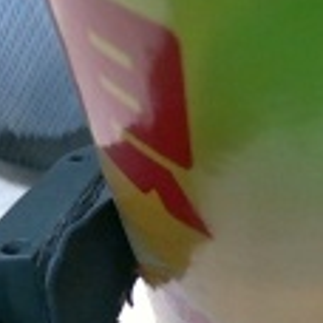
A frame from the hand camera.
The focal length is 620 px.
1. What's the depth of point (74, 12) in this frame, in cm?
Approximately 5.1cm.
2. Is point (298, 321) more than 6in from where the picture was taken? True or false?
False.
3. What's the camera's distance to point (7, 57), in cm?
Approximately 23.2cm.
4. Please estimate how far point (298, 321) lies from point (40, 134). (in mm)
Approximately 206mm.
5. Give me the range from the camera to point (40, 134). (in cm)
Approximately 26.0cm.
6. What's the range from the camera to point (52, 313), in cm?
Approximately 7.5cm.
